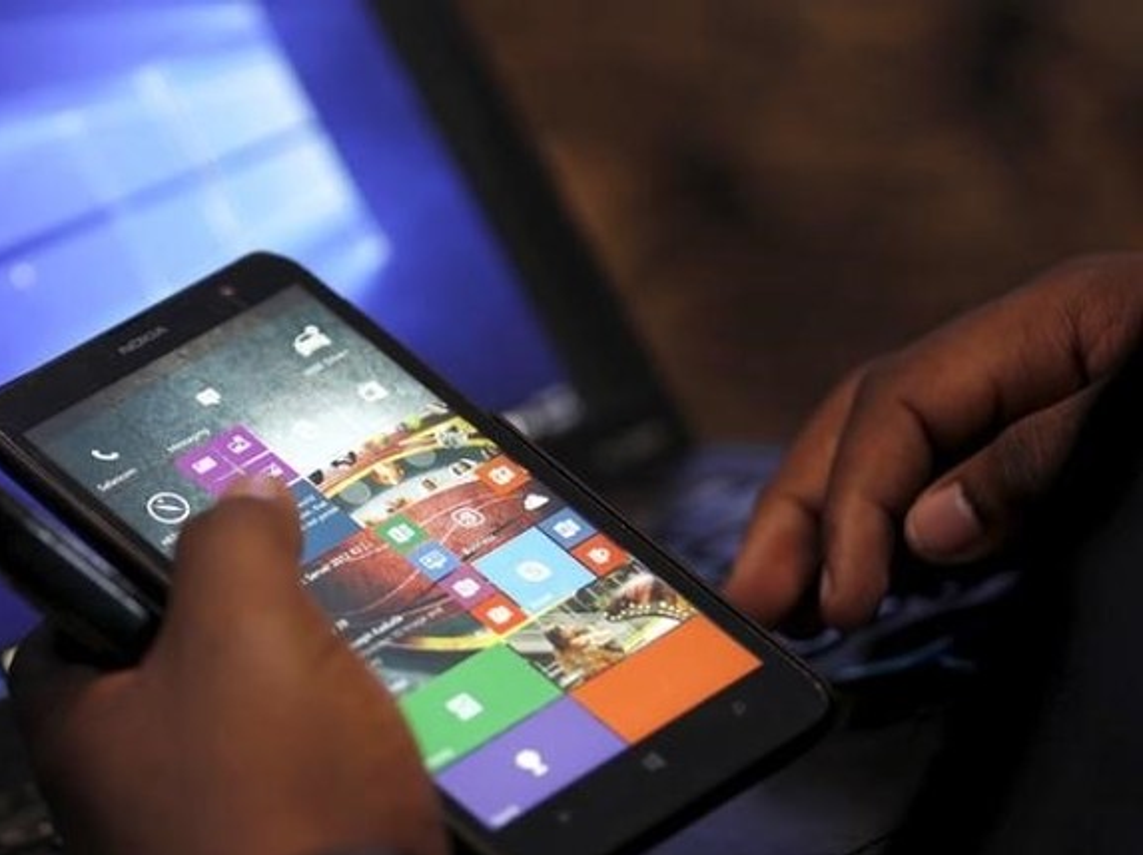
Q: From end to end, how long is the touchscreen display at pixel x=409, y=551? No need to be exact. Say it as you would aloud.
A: Thirteen centimetres
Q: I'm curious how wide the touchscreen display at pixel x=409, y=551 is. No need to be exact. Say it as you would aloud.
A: Seven centimetres
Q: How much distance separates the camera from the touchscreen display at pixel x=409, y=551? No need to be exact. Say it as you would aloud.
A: Eighty-four centimetres
